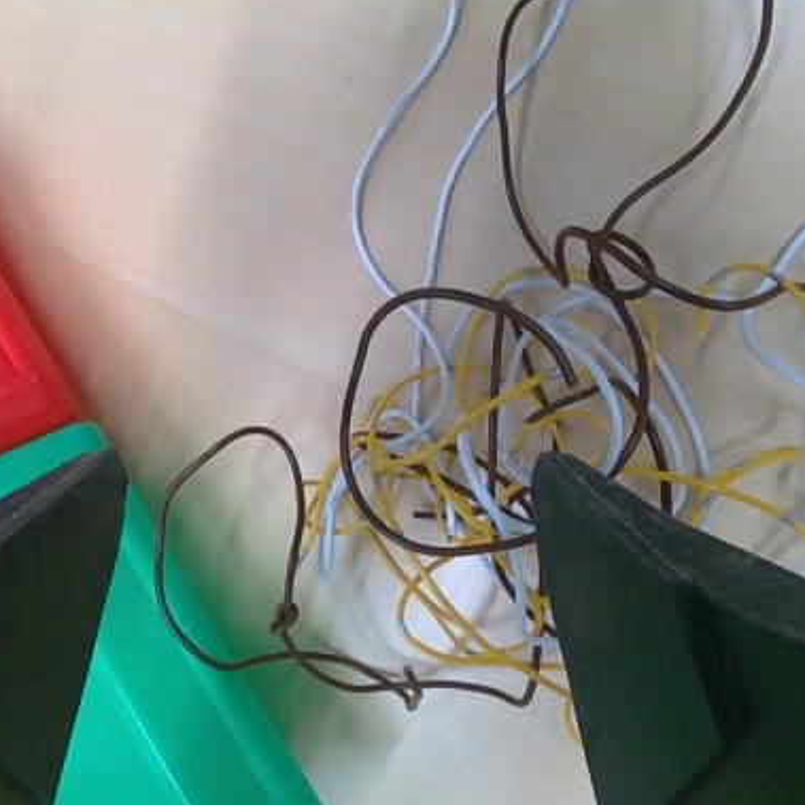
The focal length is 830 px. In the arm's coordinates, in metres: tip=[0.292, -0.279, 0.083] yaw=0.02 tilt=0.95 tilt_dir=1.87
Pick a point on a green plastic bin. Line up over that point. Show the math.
Green plastic bin: at (185, 784)
Spot straight below the gripper: (427, 444)
Gap right in the image ~ -0.047 m
Gap up in the image ~ -0.076 m
Image right, in the arm's axes = (cos(yaw), sin(yaw)) = (cos(0.02), sin(0.02)) = (1.000, 0.020)
Image up, in the arm's axes = (-sin(yaw), cos(yaw)) = (-0.020, 1.000)
Move = gap right * image right + gap up * image up = -0.047 * (1.000, 0.020) + (-0.076) * (-0.020, 1.000) = (-0.045, -0.077) m
New position = tip + move = (0.292, -0.279) + (-0.045, -0.077) = (0.247, -0.356) m
Length of the move = sqrt((-0.045)**2 + (-0.077)**2) = 0.089 m
Lined up already (within 0.02 m)? 0.089 >= 0.02, so no
